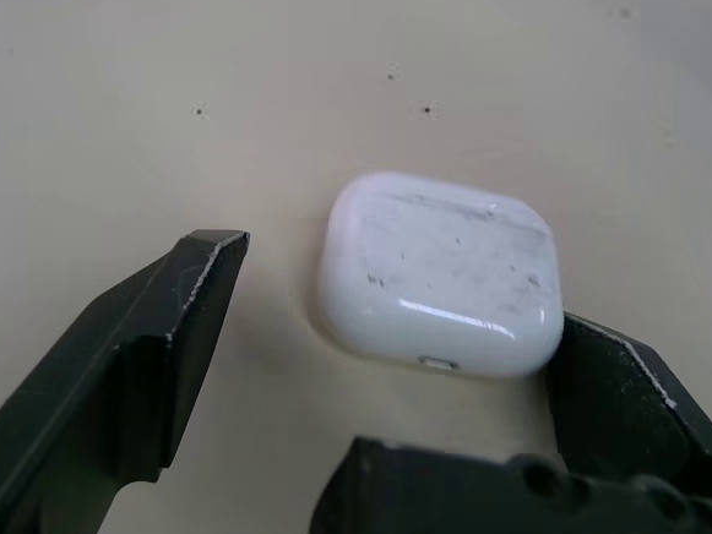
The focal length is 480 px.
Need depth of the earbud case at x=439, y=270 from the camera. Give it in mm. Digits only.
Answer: 89
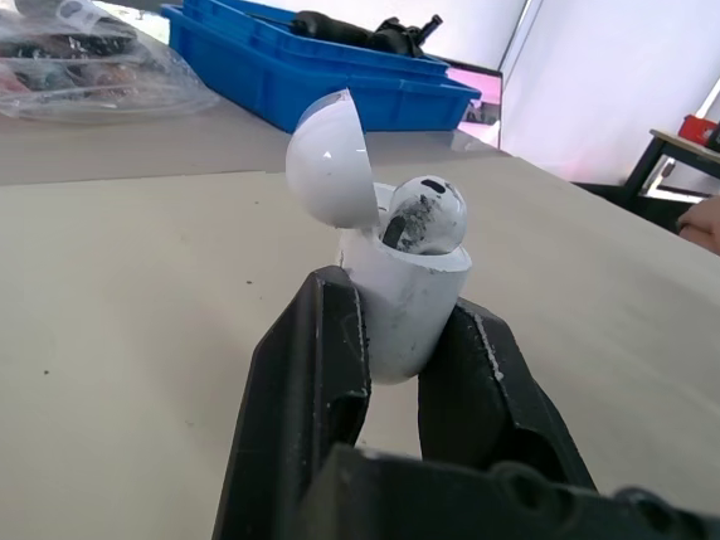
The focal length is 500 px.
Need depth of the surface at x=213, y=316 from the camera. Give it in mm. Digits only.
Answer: 215
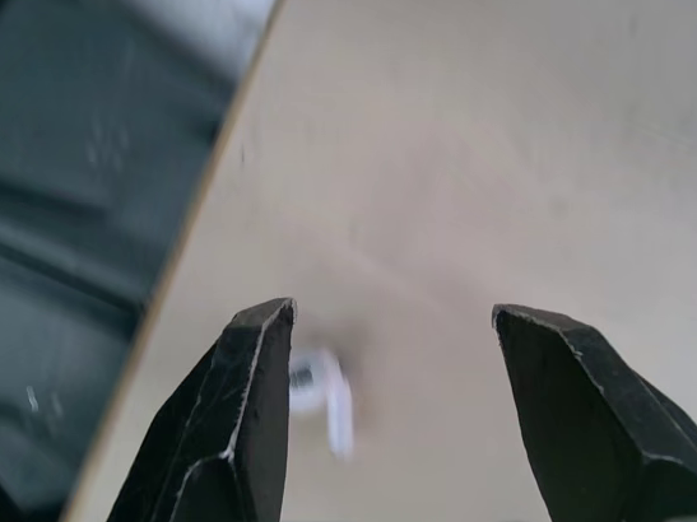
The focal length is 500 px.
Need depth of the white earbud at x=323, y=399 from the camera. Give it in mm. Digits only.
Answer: 121
